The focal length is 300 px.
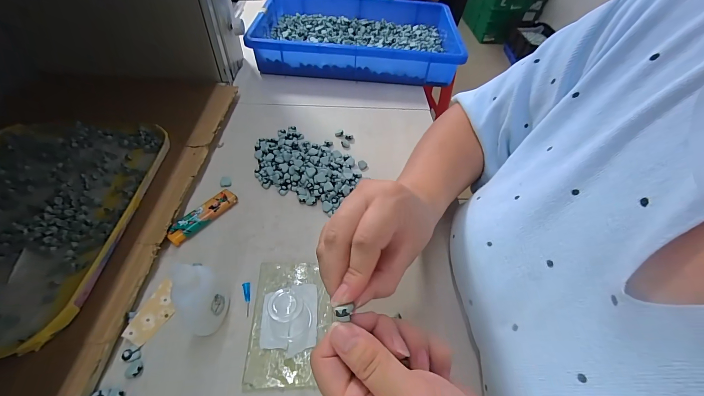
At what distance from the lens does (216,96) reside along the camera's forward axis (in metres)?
0.467

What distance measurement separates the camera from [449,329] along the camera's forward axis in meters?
0.264

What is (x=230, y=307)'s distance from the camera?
0.891 feet

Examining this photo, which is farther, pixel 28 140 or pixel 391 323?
pixel 28 140

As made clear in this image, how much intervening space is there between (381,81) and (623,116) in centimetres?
40.4

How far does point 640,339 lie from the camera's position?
6.04 inches

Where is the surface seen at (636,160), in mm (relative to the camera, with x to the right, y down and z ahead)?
(167, -22, 176)

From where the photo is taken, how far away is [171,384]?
232 millimetres

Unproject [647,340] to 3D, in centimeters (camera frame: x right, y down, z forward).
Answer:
(14.9, 7.2, 15.1)

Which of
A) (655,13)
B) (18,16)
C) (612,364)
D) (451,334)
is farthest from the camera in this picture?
(18,16)

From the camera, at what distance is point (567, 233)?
201mm

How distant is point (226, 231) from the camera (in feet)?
1.061

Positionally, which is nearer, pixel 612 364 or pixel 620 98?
pixel 612 364

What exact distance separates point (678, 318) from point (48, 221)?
472mm

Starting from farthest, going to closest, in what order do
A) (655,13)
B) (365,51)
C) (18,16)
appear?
(365,51), (18,16), (655,13)

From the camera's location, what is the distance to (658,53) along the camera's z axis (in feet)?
0.595

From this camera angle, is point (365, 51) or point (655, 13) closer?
point (655, 13)

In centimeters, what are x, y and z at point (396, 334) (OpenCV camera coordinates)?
(2.6, 8.1, 17.8)

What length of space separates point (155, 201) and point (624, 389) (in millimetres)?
403

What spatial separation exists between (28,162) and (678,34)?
0.588m

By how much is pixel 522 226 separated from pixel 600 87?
109 millimetres

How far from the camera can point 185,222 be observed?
0.313 m

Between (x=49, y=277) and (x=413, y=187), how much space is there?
325mm
